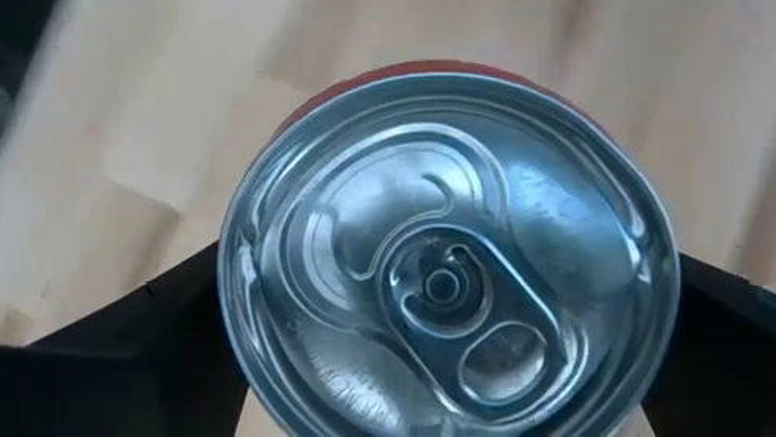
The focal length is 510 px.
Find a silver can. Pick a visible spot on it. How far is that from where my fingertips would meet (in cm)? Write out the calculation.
Where the fingertips would meet: at (441, 240), depth ≈ 10.9 cm
Silver can: at (448, 254), depth ≈ 7.4 cm
Ahead = object depth − fingertip depth = 7.4 − 10.9 = -3.5 cm
Right of the fingertips ≈ -0.2 cm
Down from the fingertips ≈ -0.4 cm
Distance = √(ahead² + right² + down²) = √((-3.5)² + (-0.2)² + (-0.4)²) = 3.5 cm
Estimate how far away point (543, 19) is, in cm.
22.4
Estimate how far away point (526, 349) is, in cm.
7.2
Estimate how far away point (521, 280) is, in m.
0.073
